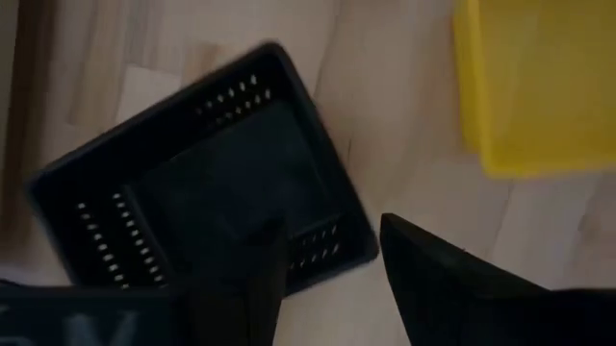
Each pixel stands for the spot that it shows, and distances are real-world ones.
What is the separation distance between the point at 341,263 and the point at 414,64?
0.435 ft

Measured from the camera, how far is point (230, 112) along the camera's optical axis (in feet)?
0.63

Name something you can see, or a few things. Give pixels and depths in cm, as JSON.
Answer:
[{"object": "black basket", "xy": [203, 183], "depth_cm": 21.8}]

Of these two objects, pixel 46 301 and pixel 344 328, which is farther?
pixel 344 328

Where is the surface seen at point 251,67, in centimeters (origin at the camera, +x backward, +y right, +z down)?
(-15.8, -3.0, -5.5)

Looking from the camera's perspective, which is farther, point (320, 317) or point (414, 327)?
point (320, 317)

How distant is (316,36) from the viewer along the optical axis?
0.20m

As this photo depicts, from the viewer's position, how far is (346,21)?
0.662ft

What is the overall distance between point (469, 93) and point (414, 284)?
0.13 metres

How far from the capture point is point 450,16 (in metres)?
0.19

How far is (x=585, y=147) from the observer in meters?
0.19

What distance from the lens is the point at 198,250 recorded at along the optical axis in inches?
8.77

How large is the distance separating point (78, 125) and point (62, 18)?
0.247ft

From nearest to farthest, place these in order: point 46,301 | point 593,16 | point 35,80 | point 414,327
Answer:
point 46,301 < point 414,327 < point 593,16 < point 35,80

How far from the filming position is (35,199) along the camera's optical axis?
0.17 meters

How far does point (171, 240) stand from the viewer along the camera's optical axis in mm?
224

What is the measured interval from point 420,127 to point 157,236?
0.20 meters

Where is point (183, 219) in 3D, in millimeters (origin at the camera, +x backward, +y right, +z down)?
(-222, -91, 31)
